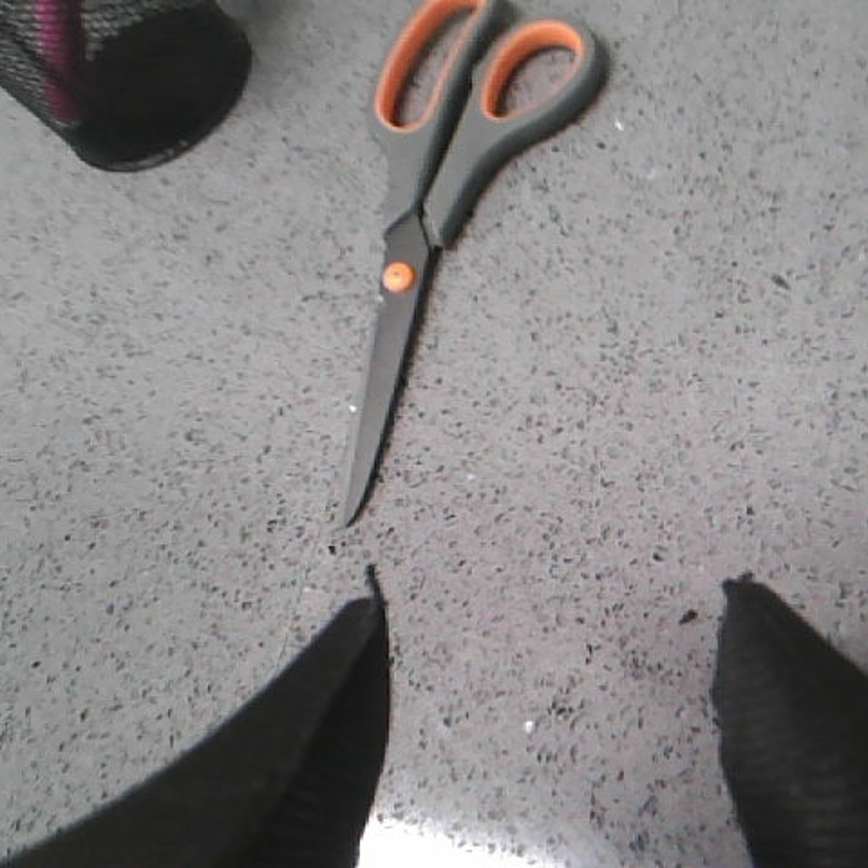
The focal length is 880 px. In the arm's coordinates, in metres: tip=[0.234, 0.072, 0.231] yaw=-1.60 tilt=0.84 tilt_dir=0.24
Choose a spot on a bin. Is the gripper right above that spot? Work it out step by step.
Bin: pixel (120, 75)
Going straight down, the gripper lands at: (698, 733)
Offset right in the picture ≈ -0.178 m
Offset up in the picture ≈ 0.229 m
Picture right, in the arm's axes = (cos(yaw), sin(yaw)) = (cos(-1.60), sin(-1.60)) = (-0.029, -1.000)
Picture up, in the arm's axes = (-sin(yaw), cos(yaw)) = (1.000, -0.029)
Move = offset right × picture right + offset up × picture up = -0.178 × (-0.029, -1.000) + 0.229 × (1.000, -0.029) = (0.234, 0.171) m
Target = tip + move = (0.234, 0.072) + (0.234, 0.171) = (0.468, 0.243) m
Length of the move = √(0.234² + 0.171²) = 0.290 m
Lined up (within 0.02 m)? 0.290 ≥ 0.02, so no
